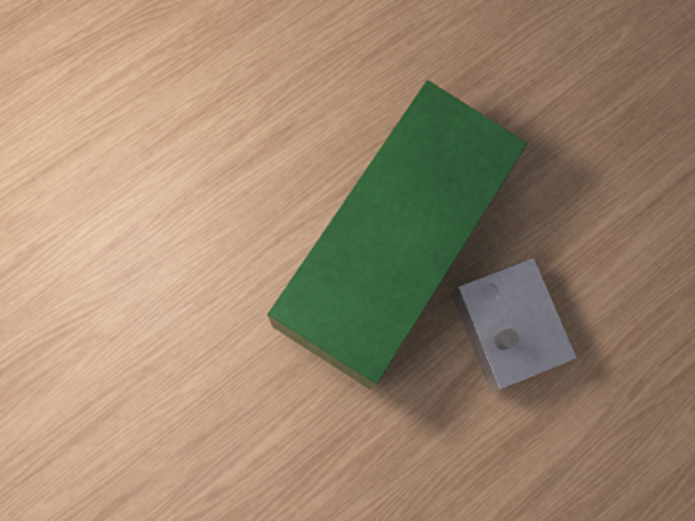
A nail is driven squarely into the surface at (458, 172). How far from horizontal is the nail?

90 deg

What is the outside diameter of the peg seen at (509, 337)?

0.015 meters

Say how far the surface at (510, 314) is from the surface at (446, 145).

0.152 meters

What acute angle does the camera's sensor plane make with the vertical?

78 deg

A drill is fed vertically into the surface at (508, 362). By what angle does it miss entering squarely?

0 deg

